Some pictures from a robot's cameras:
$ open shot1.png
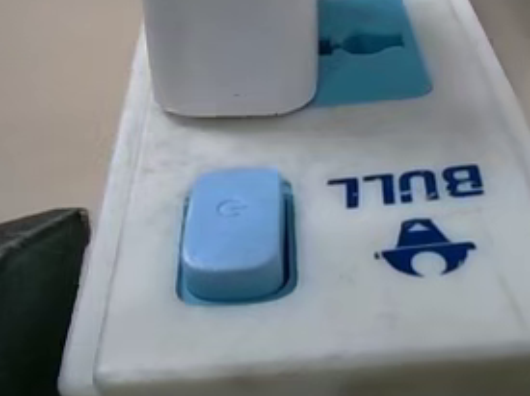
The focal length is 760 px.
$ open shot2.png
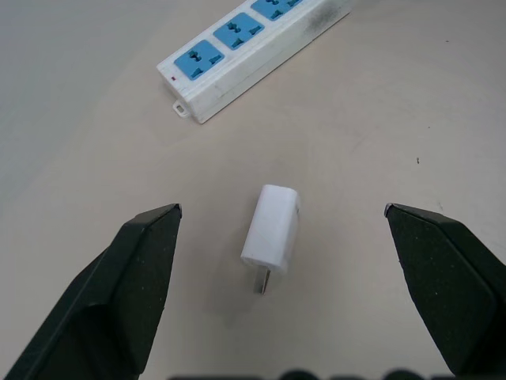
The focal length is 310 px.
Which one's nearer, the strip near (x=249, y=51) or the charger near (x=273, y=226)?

The charger

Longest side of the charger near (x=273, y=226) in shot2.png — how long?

6.6 cm

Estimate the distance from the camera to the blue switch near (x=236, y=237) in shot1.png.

7.9 cm

